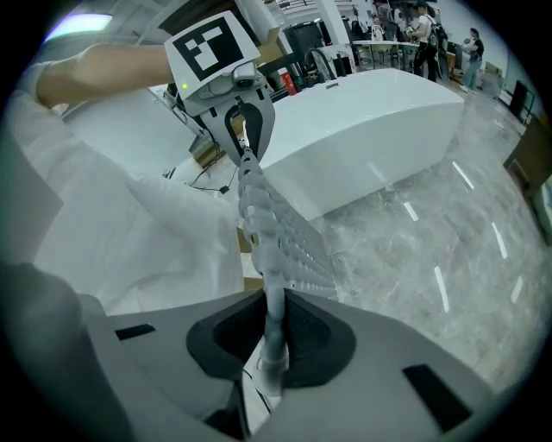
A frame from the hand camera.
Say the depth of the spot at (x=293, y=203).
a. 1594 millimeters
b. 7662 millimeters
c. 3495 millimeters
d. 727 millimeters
d
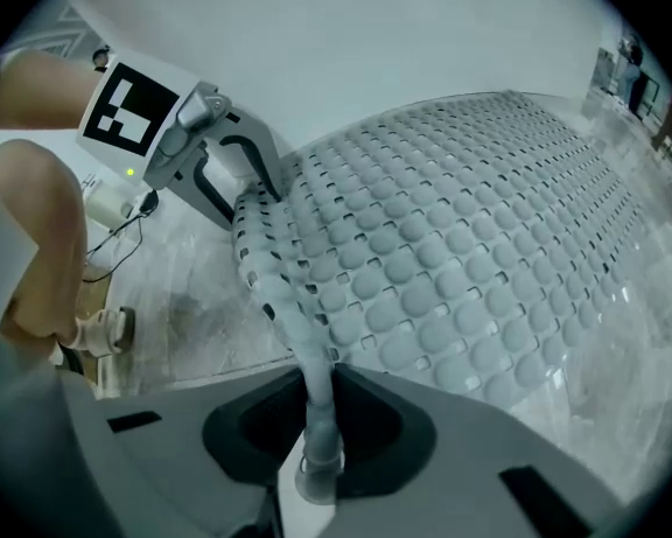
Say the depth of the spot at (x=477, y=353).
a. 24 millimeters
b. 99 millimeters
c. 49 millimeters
b
